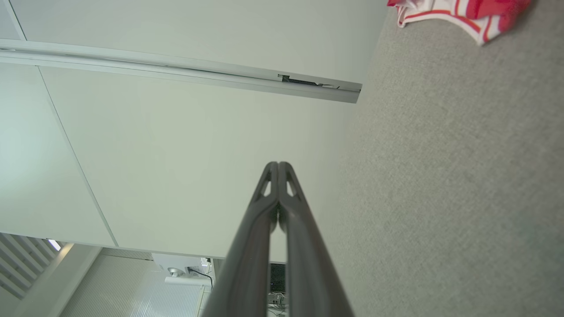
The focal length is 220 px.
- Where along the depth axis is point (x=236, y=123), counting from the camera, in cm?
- The depth is 73.4 centimetres.
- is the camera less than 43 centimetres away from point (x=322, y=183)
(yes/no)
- No
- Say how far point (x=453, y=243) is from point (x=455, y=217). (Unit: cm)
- Best guess: 2.0 centimetres.
